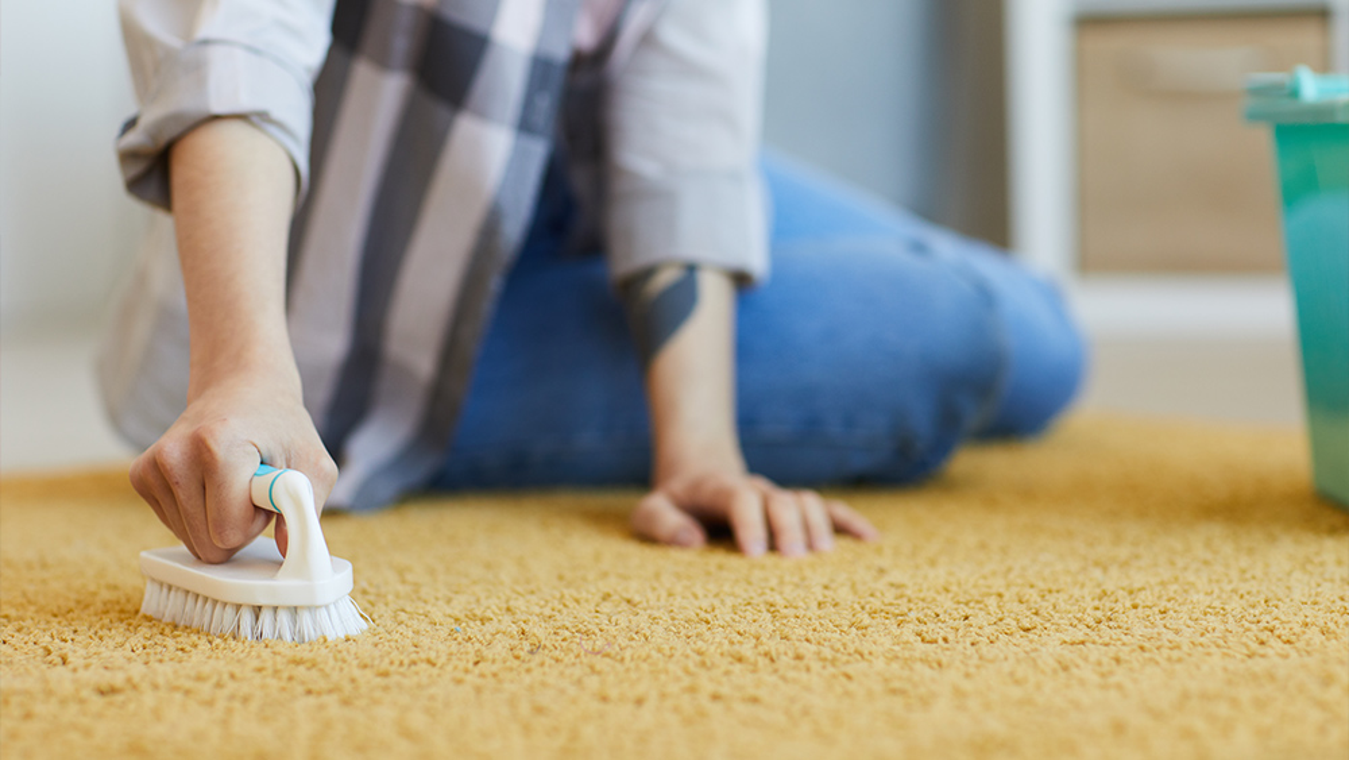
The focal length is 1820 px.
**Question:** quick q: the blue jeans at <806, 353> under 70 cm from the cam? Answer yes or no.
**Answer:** no

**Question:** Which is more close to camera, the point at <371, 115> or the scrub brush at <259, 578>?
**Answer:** the scrub brush at <259, 578>

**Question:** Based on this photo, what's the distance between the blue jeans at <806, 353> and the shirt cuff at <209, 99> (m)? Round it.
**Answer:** 0.59 m

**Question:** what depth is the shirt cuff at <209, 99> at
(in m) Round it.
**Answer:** 1.13 m

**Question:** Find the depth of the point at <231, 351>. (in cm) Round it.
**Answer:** 108 cm

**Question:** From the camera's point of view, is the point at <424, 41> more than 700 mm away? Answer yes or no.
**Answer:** yes

